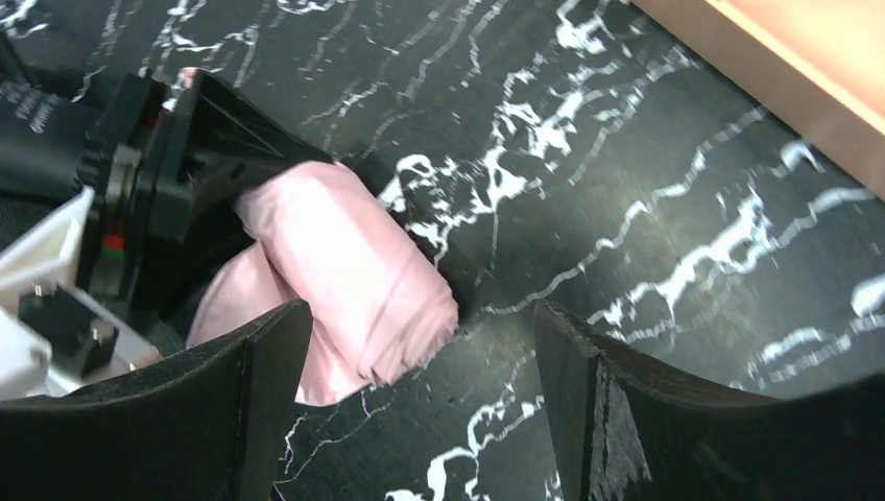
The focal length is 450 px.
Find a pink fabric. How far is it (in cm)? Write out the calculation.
Pixel: (333, 256)
Endpoints: (249, 248), (443, 344)
Size in pixels = √((443 − 249)² + (344 − 248)²) = 216 px
Physical size ≈ 9.9 cm
Distance from the camera = focal length × physical size ÷ size in pixels = 450 × 9.9 ÷ 216 = 20.6 cm
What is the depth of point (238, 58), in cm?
29.8
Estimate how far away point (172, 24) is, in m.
0.32
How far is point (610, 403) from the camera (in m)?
0.08
